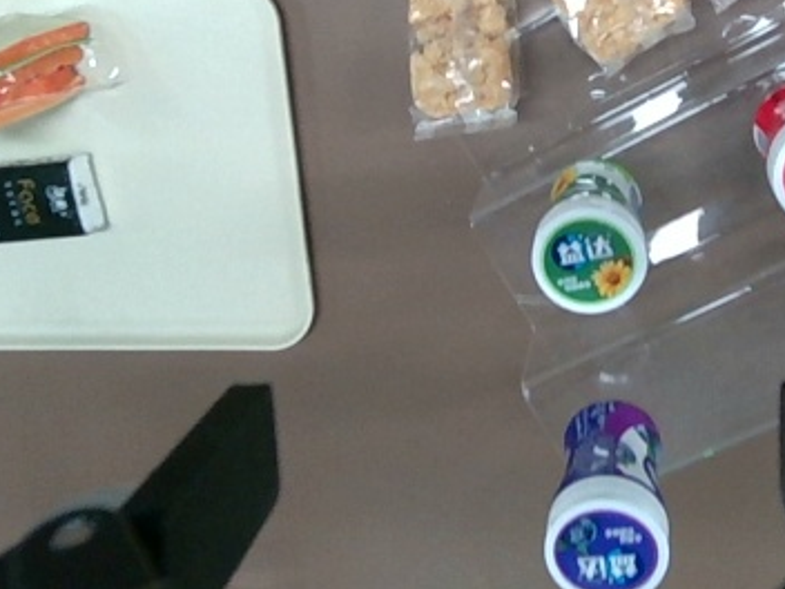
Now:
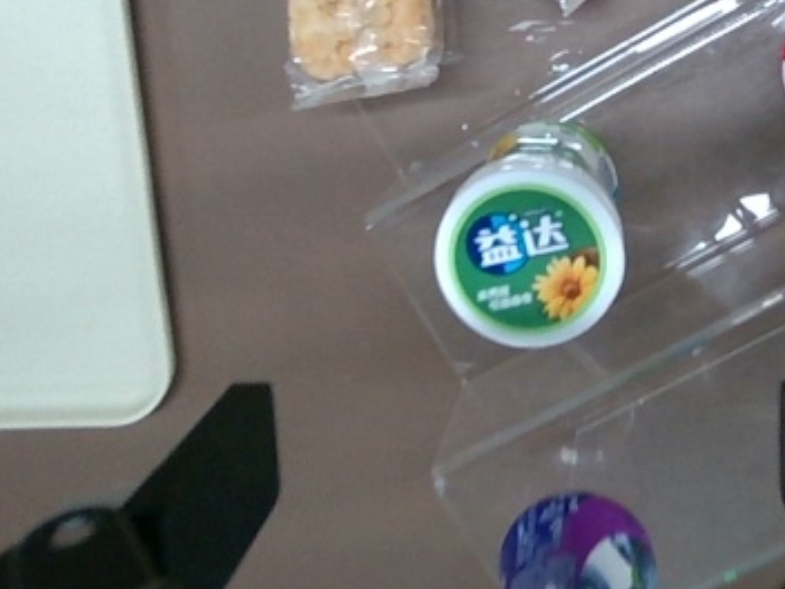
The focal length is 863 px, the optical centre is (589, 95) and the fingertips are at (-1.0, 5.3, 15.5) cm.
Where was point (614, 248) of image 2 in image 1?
[641, 255]
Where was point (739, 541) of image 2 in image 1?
[713, 432]
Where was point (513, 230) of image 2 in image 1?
[580, 244]
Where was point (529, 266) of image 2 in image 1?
[589, 265]
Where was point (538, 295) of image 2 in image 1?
[594, 282]
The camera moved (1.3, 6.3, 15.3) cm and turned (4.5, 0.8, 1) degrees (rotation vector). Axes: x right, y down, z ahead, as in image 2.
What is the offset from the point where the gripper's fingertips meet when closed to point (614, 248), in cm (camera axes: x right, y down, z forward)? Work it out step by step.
Same point in image 1: (641, 255)
Lens distortion: small
With the camera's turn undone = (641, 255) rotated by (-4.5, -0.8, -1) degrees = (633, 325)
Disparity in y = 325 - 248 = 77 px
Pixels from centre = 325 - 95 = 230 px
Depth = (focal length * move down - pixels from centre * move ahead) / disparity = (863 * 6.3 - 230 * 15.3) / 77 = (5436.9 - 3519) / 77 = 1917.9 / 77 = 24.9 cm
Right of the camera = (x - centre x) * depth / focal length = (614 - 589) * 24.9 / 863 = 0.7 cm
Down from the camera = (y - centre y) * depth / focal length = (248 - 95) * 24.9 / 863 = 4.4 cm
From the fingertips = (right, down, depth) - fingertips = (0.7, 4.4, 24.9) - (-1.0, 5.3, 15.5) = (1.7, -0.9, 9.4) cm
Is that point where the fingertips would close? no
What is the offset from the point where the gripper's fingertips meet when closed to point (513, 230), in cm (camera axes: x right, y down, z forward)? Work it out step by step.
Same point in image 1: (580, 244)
Lens distortion: small
With the camera's turn undone = (580, 244) rotated by (-4.5, -0.8, -1) degrees = (571, 315)
Disparity in y = 315 - 230 = 85 px
Pixels from centre = 315 - 95 = 220 px
Depth = (focal length * move down - pixels from centre * move ahead) / disparity = (863 * 6.3 - 220 * 15.3) / 85 = (5436.9 - 3366) / 85 = 2070.9 / 85 = 24.4 cm
Right of the camera = (x - centre x) * depth / focal length = (513 - 589) * 24.4 / 863 = -2.1 cm
Down from the camera = (y - centre y) * depth / focal length = (230 - 95) * 24.4 / 863 = 3.8 cm
From the fingertips = (right, down, depth) - fingertips = (-2.1, 3.8, 24.4) - (-1.0, 5.3, 15.5) = (-1.1, -1.5, 8.9) cm
Is that point where the fingertips would close? no
